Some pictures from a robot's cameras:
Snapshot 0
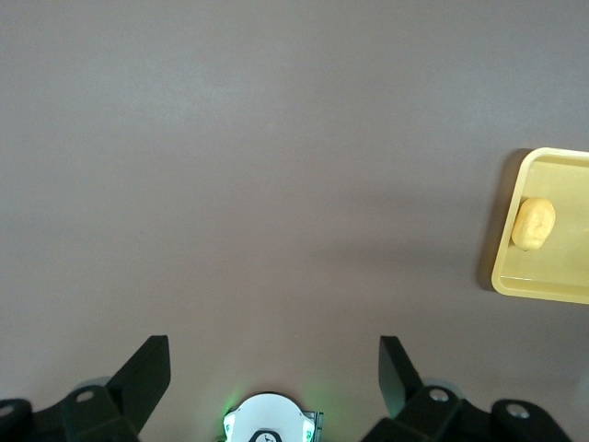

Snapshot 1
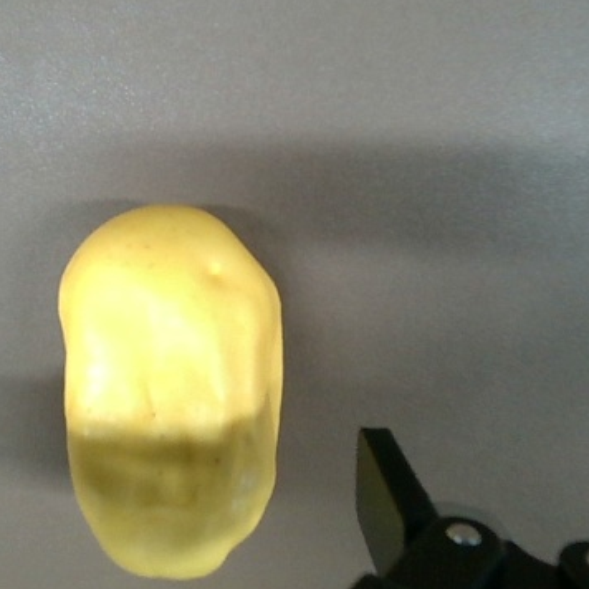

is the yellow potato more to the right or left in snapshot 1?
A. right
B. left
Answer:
B.
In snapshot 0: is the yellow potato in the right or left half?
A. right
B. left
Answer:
A.
